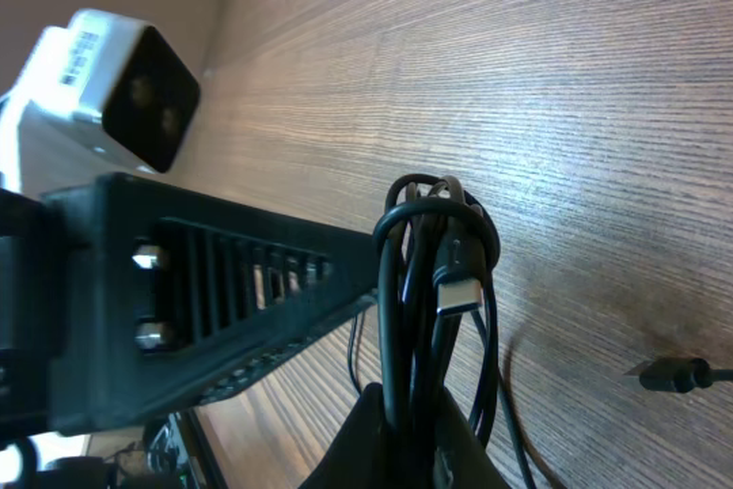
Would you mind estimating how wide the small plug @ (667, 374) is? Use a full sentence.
The small plug @ (667, 374) has a width of 1.2 cm.
